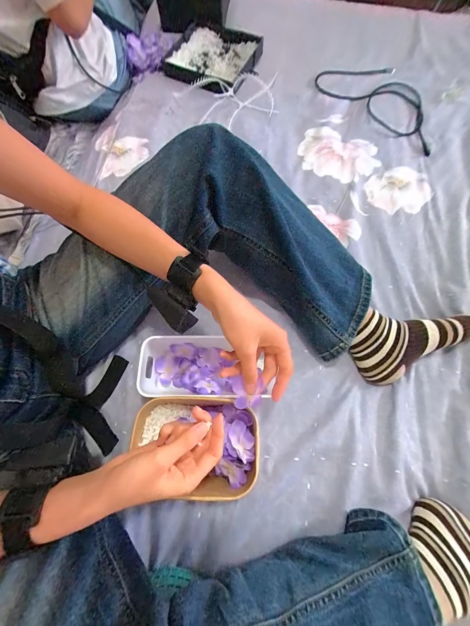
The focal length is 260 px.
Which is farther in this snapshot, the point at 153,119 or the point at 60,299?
the point at 153,119

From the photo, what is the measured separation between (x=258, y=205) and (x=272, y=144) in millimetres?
329

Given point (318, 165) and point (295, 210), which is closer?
point (295, 210)

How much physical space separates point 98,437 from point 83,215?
326 millimetres

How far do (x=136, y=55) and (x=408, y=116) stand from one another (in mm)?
695

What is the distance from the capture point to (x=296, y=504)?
371mm

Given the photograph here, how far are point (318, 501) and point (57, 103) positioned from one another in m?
0.94

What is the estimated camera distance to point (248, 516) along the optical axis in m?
0.36

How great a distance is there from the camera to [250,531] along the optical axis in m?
0.36

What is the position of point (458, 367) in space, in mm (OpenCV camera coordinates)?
(375, 91, 430)

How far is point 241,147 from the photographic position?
0.34 metres

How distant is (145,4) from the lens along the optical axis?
69.5cm

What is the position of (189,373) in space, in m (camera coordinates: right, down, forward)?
(-0.075, 0.099, 0.422)

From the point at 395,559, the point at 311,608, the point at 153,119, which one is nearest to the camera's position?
the point at 311,608

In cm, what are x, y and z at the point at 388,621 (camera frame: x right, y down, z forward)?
(15.9, 31.8, 26.4)

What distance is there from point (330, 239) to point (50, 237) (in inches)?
21.87

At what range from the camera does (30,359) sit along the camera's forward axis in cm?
32.2

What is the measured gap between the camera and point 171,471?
0.27 m

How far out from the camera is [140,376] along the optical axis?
37.9cm

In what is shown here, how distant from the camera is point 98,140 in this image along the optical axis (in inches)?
24.26

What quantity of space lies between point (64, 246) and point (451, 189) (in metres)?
0.74

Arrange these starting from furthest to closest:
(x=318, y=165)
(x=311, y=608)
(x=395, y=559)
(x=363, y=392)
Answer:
(x=318, y=165)
(x=363, y=392)
(x=395, y=559)
(x=311, y=608)

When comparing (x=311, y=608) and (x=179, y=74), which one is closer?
(x=311, y=608)
